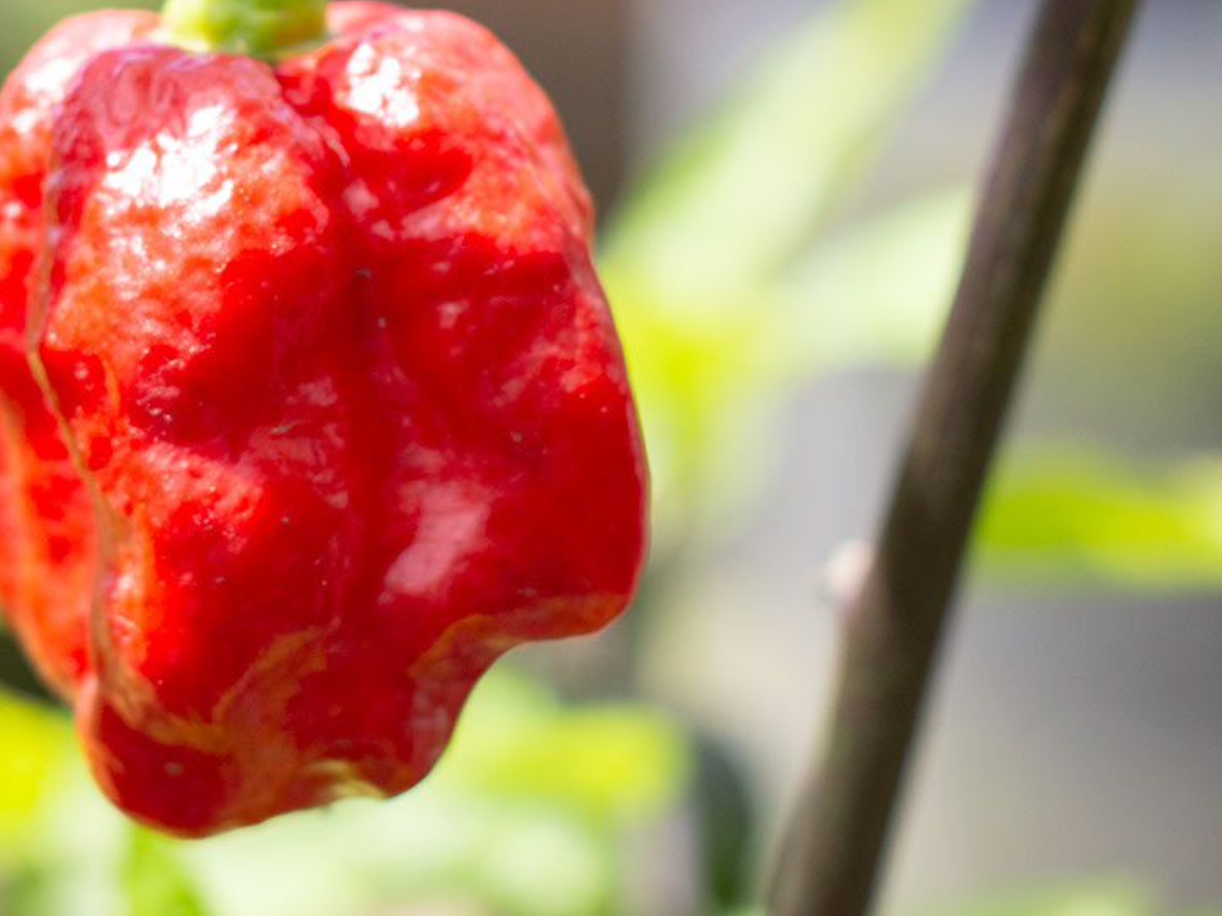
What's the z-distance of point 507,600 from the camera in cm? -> 17.2
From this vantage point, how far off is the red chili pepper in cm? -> 16.9
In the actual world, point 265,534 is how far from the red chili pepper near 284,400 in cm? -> 0.7
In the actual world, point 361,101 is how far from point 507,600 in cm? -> 2.8
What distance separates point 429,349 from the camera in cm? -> 17.2
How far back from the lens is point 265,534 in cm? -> 16.7
